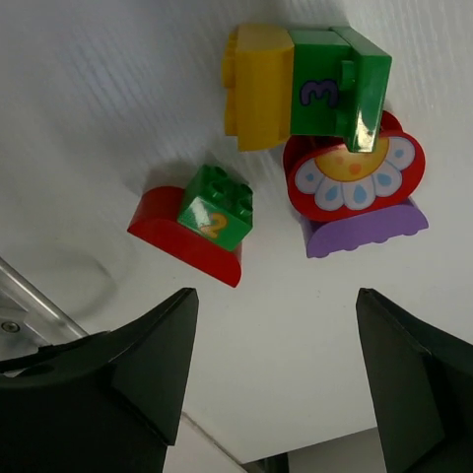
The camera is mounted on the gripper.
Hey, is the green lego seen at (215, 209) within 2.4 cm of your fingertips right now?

Nope

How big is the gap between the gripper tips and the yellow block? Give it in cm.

8.1 cm

